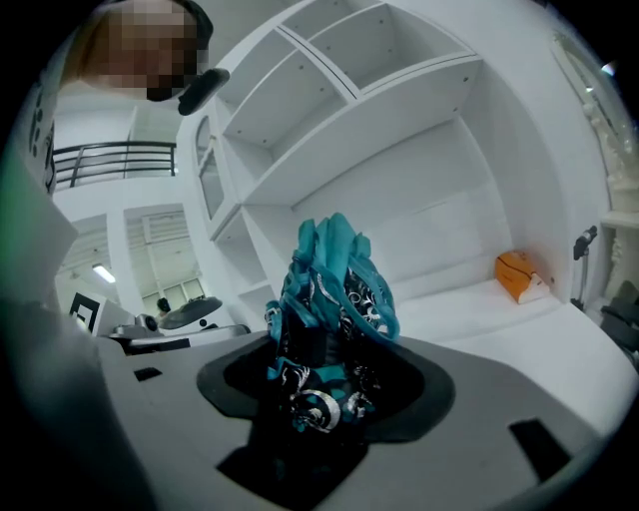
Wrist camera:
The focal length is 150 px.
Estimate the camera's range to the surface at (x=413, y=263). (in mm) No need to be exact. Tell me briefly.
Approximately 460 mm.
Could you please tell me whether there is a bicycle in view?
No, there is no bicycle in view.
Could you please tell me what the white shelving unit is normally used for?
Storing or displaying things
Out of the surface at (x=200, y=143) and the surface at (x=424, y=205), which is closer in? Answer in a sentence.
The surface at (x=424, y=205) is in front.
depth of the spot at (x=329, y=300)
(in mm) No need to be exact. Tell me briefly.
88 mm or so.
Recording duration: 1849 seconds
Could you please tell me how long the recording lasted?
The recording lasted 1849 seconds.
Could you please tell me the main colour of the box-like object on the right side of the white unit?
Orange
